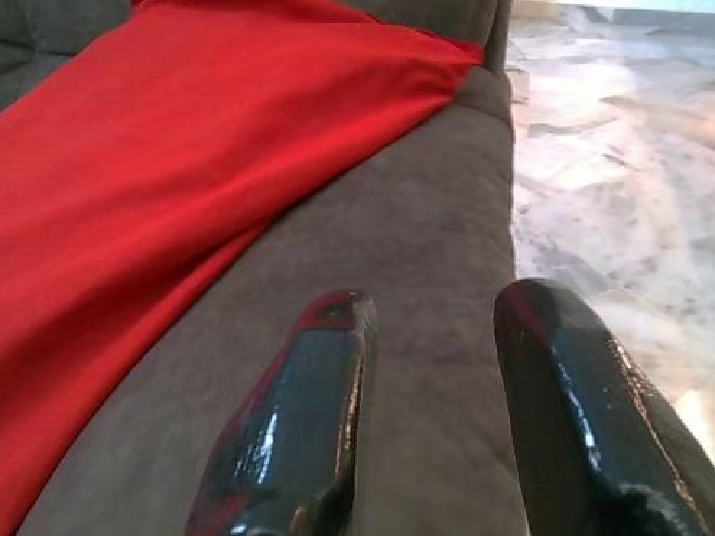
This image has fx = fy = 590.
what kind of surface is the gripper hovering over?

a soft grey-brown couch

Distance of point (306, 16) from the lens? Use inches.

~23.8 inches

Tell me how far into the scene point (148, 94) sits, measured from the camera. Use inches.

~20.0 inches

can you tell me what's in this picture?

two shiny dark gripper fingers point toward a grey-brown couch with a big red cloth spread over it, and there's a marble-look floor off to the right.

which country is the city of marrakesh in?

marrakesh is in morocco.

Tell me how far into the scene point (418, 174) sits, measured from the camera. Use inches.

~18.2 inches

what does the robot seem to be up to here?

it looks like it's getting ready to handle the fabric lying in front of it.

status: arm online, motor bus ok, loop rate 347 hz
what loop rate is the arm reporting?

347 hz

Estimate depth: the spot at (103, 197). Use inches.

~16.2 inches

